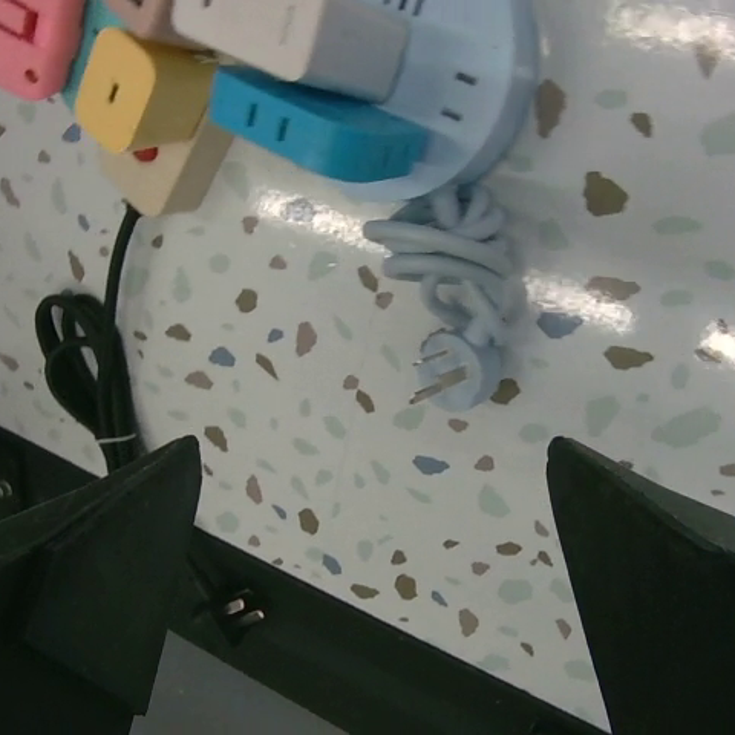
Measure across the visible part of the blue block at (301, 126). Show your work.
Physical span ≈ 7.1 cm
Opposite edges: (212, 100), (416, 160)
Apparent span = sqrt((416 - 212)^2 + (160 - 100)^2) = 213 px
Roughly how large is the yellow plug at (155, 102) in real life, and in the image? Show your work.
Physical span ≈ 4.7 cm
Opposite edges: (83, 79), (201, 118)
Apparent span = sqrt((201 - 83)^2 + (118 - 79)^2) = 124 px
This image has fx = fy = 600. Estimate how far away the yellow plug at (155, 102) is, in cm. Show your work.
Distance = focal length * physical span / apparent span = 600 * 4.7 / 124 = 22.7 cm
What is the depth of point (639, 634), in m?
0.097
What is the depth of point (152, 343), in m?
0.369
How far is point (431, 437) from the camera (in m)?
0.313
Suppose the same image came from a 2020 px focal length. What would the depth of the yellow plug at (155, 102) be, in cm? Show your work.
Distance = focal length * physical span / apparent span = 2020 * 4.7 / 124 = 76.6 cm
